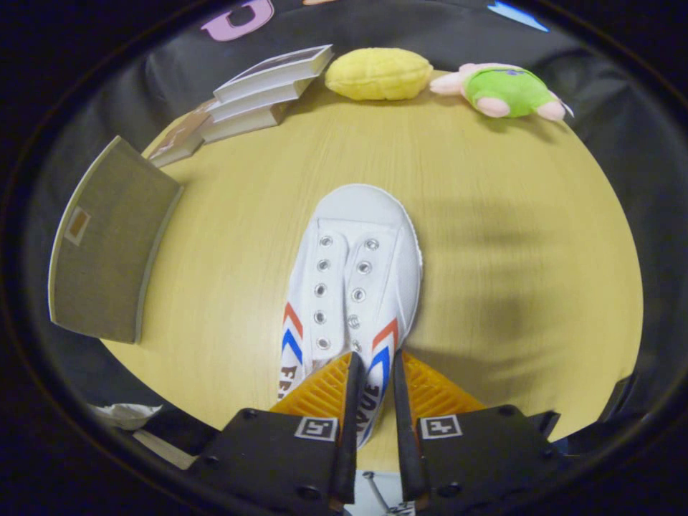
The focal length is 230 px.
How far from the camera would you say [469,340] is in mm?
162

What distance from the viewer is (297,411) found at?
81mm

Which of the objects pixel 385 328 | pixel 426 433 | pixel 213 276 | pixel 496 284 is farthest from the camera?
pixel 213 276

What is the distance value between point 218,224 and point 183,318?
0.14m

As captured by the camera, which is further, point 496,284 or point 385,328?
point 496,284

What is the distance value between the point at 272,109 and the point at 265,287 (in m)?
0.31

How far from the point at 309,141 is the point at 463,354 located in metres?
0.33

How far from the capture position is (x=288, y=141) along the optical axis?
11.56 inches

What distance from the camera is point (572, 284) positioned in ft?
0.49

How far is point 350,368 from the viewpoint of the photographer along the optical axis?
0.12 m

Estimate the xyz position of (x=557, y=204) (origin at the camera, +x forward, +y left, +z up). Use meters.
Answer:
(0.178, -0.237, 0.075)

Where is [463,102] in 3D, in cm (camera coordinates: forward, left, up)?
(26.7, -18.0, 30.2)

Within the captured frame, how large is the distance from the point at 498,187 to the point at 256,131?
14.67 inches

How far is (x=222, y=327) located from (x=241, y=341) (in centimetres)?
2.9

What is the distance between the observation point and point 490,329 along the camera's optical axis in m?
0.16

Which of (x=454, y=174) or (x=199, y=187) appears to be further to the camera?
(x=199, y=187)

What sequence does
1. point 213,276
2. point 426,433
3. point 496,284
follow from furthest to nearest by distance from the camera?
point 213,276 > point 496,284 > point 426,433

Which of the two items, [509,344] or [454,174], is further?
[454,174]

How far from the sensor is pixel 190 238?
266mm

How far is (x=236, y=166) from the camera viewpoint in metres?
0.30

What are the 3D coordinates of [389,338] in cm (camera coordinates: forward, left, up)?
(13.4, -2.7, -5.7)

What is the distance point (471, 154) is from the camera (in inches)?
8.78

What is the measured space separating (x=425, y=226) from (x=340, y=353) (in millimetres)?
144
